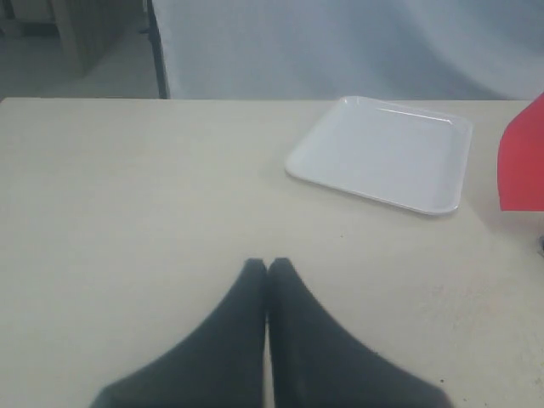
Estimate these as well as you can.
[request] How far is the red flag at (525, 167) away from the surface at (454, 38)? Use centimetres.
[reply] approximately 50.3cm
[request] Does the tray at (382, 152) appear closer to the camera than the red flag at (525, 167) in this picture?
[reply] no
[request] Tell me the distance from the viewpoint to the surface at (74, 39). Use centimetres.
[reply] approximately 238.5cm
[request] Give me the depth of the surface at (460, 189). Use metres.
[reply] approximately 0.460m
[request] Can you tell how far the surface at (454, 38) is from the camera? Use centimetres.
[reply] approximately 79.9cm
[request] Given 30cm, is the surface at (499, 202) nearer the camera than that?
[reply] no
